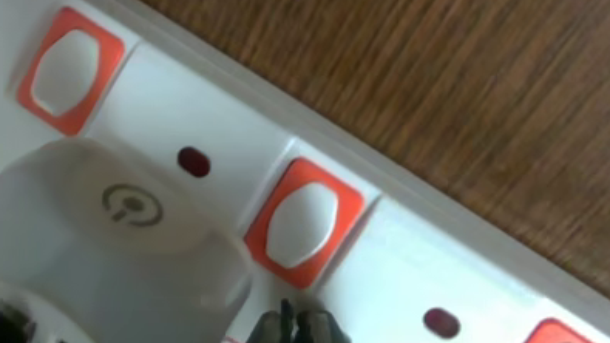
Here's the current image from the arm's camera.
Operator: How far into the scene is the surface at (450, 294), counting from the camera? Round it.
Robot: 0.09 m
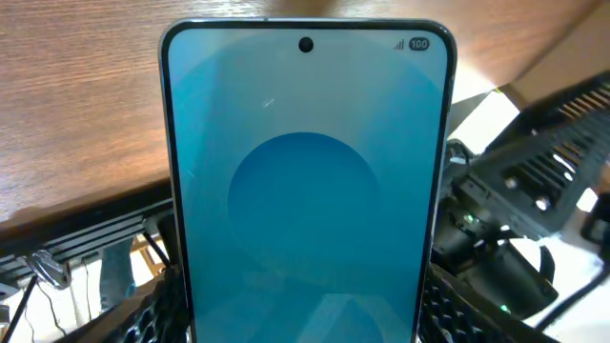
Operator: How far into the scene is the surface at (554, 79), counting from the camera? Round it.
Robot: 0.65 m
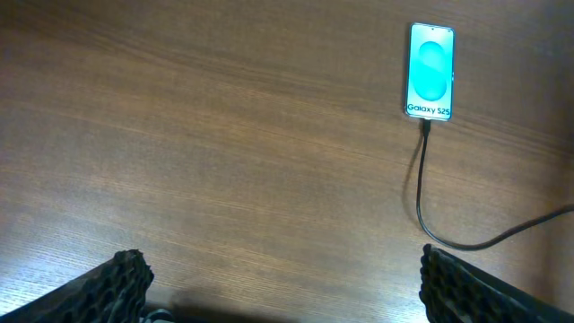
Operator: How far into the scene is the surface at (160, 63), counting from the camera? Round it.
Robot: 0.40 m
